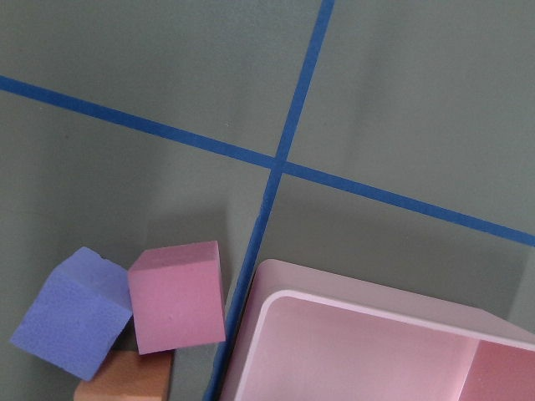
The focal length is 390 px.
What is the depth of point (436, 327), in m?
0.242
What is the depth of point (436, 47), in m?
0.322
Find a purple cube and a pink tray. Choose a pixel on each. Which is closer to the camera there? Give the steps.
Purple cube: pixel (80, 311), depth ≈ 25.9 cm
Pink tray: pixel (323, 336), depth ≈ 34.1 cm
Comparison: 25.9 < 34.1
Answer: purple cube
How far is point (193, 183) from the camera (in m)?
0.313
